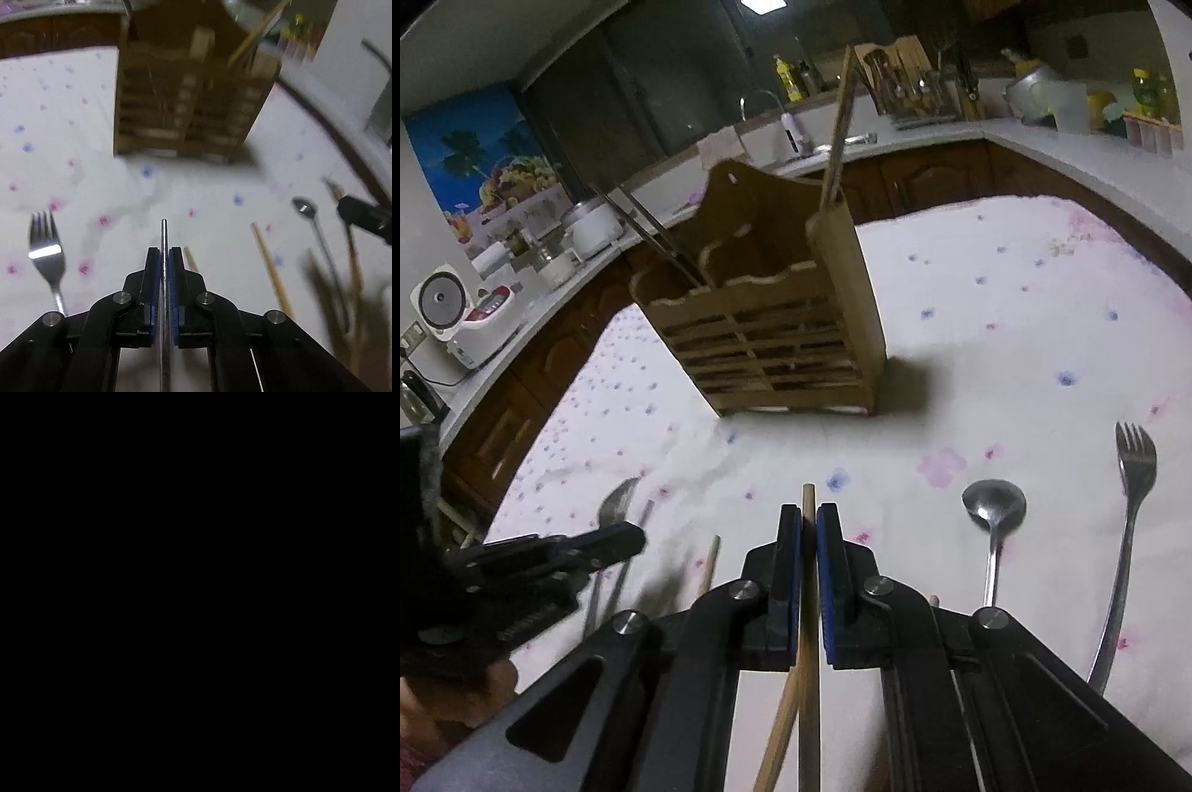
1. How far away from the viewer does the point at (288,245) sit (mm)? No need to be exact.
221
2. Does the camera see the point at (5,130) from a shorter distance than the point at (279,126)? Yes or no?
Yes
3. Has the point at (224,329) got more than 40mm of space between it and the camera? Yes or no?
Yes
